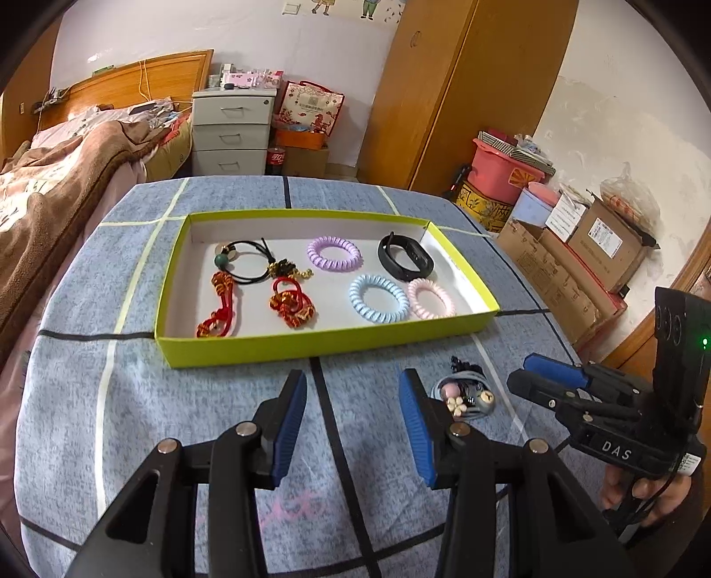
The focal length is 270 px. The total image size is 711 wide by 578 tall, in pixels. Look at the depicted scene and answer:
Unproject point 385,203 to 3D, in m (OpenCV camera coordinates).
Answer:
(0.051, -0.152, 0.385)

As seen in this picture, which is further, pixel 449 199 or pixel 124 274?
pixel 449 199

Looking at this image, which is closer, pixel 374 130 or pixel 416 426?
pixel 416 426

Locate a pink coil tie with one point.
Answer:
[430, 299]

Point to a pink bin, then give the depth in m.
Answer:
[502, 174], 0.865 m

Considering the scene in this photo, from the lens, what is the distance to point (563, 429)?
0.187 m

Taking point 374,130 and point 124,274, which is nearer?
point 124,274

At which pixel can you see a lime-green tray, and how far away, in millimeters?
[320,345], 176 millimeters

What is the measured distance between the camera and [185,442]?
125 millimetres

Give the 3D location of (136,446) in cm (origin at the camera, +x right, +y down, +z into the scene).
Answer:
(-12.9, 8.4, 11.0)

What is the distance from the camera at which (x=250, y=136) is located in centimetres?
104.2

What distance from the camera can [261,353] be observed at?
16.4 centimetres

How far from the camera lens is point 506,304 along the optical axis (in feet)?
0.963

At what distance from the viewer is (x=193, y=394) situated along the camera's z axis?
14.6 centimetres

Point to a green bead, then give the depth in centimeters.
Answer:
[221,260], 21.7 centimeters

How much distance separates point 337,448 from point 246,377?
0.073m

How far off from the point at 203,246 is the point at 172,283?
0.254 ft

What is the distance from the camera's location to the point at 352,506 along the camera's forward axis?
0.406 ft

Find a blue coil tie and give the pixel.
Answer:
(379,298)

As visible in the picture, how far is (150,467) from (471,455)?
9.3 centimetres

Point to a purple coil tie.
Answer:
(334, 254)

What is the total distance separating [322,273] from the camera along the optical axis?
0.248m

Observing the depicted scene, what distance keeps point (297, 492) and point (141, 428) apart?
0.103m
